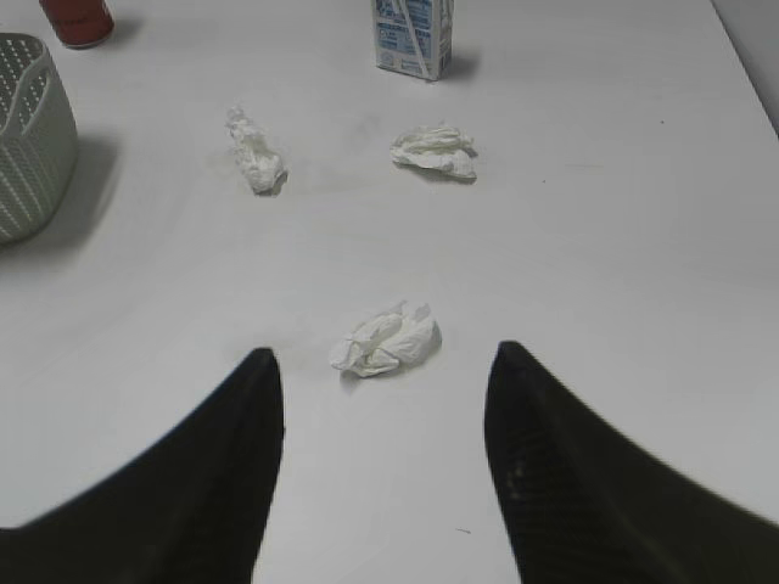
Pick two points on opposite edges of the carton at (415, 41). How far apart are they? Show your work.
Real size ≈ 6.8 cm
Opposite edges: (375, 41), (450, 41)
Size in the image = 450 - 375 = 75 px
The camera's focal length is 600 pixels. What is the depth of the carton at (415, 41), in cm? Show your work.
Distance = focal length · real size / size in the image = 600 · 6.8 / 75 = 54.4 cm
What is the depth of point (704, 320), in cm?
38.2
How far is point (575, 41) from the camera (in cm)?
57.3
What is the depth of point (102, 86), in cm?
57.7
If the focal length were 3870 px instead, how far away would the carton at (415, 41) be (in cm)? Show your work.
Distance = focal length · real size / size in the image = 3870 · 6.8 / 75 = 350.9 cm
